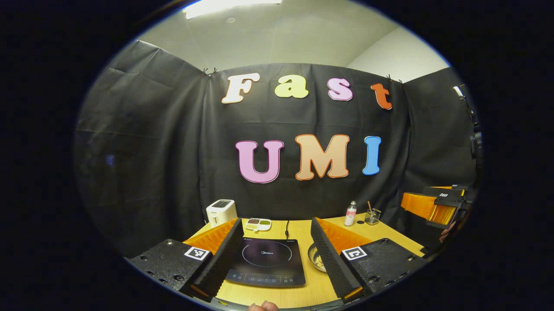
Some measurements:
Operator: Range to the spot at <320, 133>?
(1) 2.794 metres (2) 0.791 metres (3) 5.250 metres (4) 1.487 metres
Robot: 2
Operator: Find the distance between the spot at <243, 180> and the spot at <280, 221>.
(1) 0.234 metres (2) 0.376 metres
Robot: 2
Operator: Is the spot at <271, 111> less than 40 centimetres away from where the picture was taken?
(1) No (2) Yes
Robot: 1
